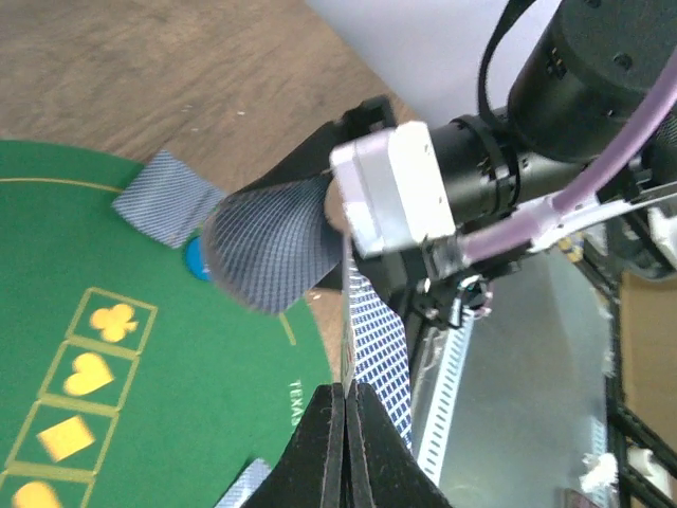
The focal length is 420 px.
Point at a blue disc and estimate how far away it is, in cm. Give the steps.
Location: (196, 270)
Edges: (190, 242), (201, 280)
Apparent size = √((201 − 190)² + (280 − 242)²) = 40 px
True size ≈ 3.9 cm
Distance = focal length × true size ÷ apparent size = 420 × 3.9 ÷ 40 = 41.0 cm
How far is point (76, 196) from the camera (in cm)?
36.3
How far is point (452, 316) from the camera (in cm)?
58.9
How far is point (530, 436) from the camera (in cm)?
61.4
